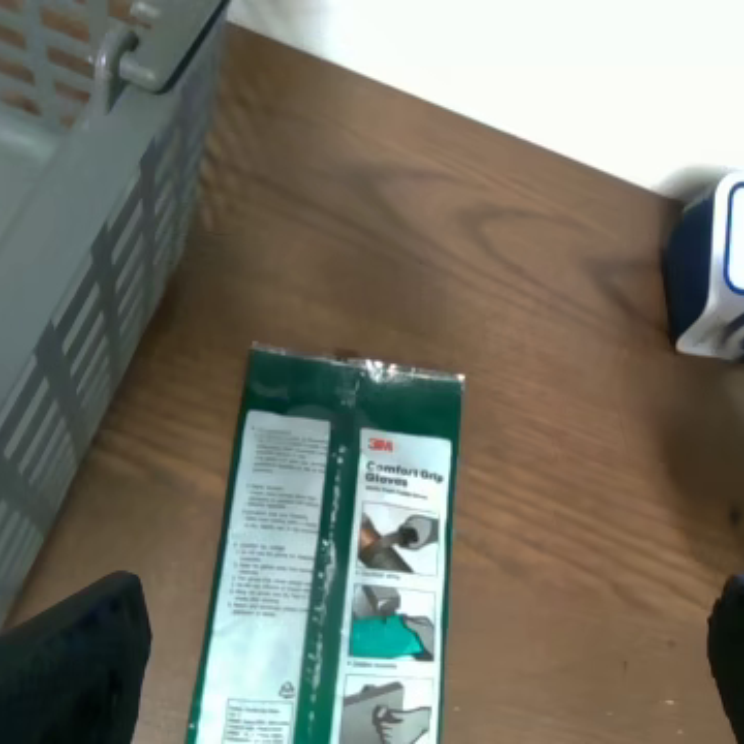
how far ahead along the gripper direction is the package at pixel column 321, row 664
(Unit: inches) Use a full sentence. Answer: Along the tool axis, the package at pixel column 321, row 664 sits beyond the tool tip by 7.7 in.
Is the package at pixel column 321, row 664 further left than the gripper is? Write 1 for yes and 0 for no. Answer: 1
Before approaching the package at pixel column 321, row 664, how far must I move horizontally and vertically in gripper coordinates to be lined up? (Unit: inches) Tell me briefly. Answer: It's 2.3 in left and 9.5 in down.
